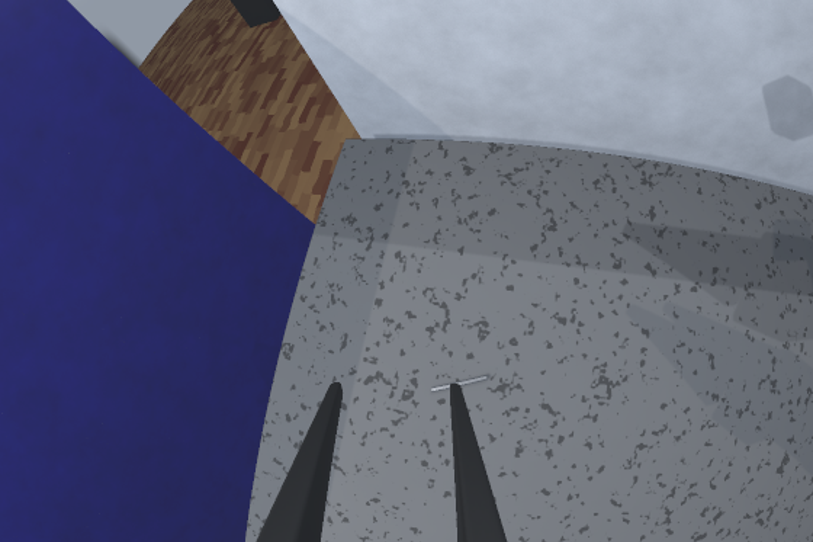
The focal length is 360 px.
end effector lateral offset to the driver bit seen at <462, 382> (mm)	42 to the right
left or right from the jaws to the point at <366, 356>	left
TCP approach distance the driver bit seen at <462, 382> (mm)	121
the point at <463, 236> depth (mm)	327
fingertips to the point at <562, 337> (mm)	209
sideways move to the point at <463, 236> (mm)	47 to the right
